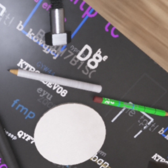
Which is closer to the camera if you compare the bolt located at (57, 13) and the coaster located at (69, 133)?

bolt

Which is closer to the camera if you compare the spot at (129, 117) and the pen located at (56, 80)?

pen located at (56, 80)

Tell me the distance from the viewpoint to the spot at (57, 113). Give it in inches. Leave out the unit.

11.6

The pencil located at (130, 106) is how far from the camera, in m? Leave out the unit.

0.310

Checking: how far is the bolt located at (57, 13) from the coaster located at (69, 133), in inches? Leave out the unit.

6.1

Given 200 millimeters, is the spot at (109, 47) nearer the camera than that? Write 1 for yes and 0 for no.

0

